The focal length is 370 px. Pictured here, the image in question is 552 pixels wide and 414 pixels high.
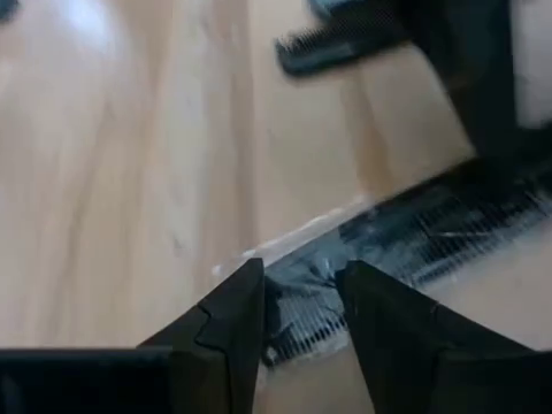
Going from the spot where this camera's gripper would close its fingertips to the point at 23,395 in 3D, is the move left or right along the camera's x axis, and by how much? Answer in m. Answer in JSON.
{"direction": "left", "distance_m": 0.033}

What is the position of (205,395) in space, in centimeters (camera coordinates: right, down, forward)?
(-0.9, 2.3, 4.6)

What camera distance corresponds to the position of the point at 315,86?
0.626 feet

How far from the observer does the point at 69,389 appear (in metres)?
0.036

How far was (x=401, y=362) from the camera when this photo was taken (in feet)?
0.233

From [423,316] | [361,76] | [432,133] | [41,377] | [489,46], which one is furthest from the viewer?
[361,76]

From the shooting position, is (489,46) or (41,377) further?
(489,46)

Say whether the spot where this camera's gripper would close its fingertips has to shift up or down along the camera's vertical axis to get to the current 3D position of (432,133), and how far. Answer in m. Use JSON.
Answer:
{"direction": "up", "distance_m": 0.051}

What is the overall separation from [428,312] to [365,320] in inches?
0.74

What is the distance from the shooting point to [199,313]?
71 mm

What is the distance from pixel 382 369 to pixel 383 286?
18 mm

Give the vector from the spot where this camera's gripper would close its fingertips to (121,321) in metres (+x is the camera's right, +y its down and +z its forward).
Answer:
(-0.076, 0.031, 0.054)

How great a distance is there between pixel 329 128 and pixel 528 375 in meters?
0.147

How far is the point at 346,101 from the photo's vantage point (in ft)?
0.598

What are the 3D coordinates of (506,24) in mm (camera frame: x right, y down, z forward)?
(61, -48, 101)

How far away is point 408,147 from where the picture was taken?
16.3 centimetres

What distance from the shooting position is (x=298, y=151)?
177 millimetres

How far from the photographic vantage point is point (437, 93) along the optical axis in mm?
169

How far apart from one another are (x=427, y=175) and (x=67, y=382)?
147mm

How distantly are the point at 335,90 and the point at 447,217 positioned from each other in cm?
8.3

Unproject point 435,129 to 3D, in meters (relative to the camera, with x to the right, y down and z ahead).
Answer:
(0.068, -0.033, 0.162)

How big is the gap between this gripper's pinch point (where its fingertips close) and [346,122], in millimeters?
93

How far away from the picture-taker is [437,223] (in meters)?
0.143

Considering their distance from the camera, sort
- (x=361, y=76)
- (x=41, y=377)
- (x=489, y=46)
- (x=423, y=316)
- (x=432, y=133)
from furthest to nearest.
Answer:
(x=361, y=76) > (x=432, y=133) > (x=489, y=46) > (x=423, y=316) > (x=41, y=377)

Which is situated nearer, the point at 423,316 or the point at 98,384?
the point at 98,384

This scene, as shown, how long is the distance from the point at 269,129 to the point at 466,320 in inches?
5.37

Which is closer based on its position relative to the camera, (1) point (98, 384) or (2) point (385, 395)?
(1) point (98, 384)
